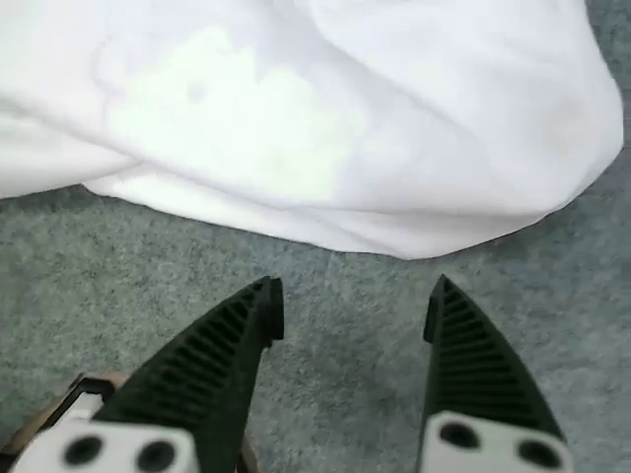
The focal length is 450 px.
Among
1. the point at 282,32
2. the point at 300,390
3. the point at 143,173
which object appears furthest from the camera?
the point at 300,390

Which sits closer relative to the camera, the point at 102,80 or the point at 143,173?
the point at 102,80

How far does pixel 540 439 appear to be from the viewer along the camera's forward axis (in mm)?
75

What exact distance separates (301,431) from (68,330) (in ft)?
0.43

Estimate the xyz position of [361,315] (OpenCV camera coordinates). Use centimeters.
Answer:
(2.7, 4.5, 23.5)

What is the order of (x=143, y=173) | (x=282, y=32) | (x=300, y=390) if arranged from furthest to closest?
(x=300, y=390)
(x=143, y=173)
(x=282, y=32)

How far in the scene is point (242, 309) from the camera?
11.9cm

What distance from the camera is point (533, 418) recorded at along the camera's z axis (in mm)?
81

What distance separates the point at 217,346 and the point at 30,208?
15.6 centimetres

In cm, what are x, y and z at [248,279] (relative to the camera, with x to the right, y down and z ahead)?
(-3.1, 2.5, 22.5)

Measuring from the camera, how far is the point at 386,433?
0.25 meters

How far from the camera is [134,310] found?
0.733 feet

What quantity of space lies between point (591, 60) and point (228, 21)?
14.0 cm

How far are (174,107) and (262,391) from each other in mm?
151

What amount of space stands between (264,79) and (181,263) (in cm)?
10.1

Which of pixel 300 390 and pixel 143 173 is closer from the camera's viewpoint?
pixel 143 173

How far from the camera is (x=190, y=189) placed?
20.1 centimetres

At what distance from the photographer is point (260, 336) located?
0.388 feet

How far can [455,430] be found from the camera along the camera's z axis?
0.255 ft

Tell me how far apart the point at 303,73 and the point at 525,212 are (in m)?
0.10

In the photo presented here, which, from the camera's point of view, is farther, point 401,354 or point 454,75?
point 401,354

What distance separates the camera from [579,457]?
0.27m

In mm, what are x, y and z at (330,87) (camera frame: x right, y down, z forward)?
(8, -54, 168)
